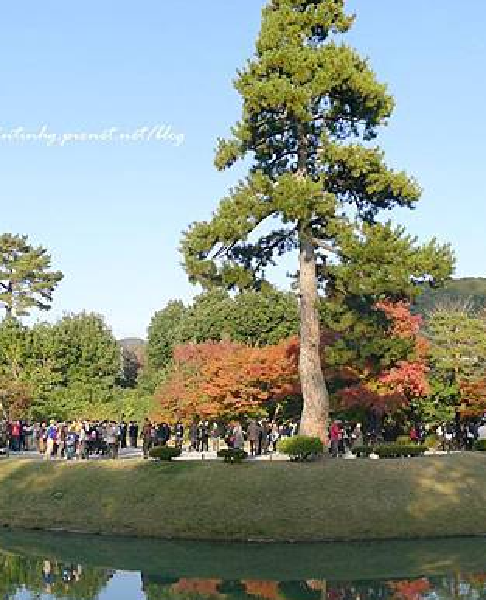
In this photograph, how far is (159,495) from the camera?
100 ft

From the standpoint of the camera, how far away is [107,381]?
73.9 meters

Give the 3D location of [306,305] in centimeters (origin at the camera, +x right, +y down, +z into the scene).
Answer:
(260, 23, 3574)

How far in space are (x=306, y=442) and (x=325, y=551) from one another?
5803 millimetres

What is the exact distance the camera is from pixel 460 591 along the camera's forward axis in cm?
2086

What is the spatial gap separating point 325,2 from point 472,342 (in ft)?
79.3

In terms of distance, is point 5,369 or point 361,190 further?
point 5,369

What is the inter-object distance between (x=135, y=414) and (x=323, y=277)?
3437 cm

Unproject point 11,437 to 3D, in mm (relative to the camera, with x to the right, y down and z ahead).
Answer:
(-13147, 7810, 49637)

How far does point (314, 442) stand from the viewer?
31774 millimetres

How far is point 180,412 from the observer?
5298 centimetres

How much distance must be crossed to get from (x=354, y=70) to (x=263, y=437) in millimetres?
16340

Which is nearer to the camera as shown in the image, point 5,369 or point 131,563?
point 131,563

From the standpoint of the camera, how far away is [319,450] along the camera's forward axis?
31934 mm

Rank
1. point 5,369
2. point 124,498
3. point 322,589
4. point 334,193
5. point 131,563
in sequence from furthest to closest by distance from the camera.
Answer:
point 5,369, point 334,193, point 124,498, point 131,563, point 322,589

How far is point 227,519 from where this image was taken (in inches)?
1129

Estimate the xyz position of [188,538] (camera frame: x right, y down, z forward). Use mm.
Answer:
(-1809, 7899, 28604)

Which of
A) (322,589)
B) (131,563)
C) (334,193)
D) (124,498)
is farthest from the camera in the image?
(334,193)

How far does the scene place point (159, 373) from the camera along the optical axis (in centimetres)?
7201

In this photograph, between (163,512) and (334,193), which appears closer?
(163,512)

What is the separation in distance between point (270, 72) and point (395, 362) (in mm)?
13037

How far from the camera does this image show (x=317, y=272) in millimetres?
36580

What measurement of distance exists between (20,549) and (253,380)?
749 inches
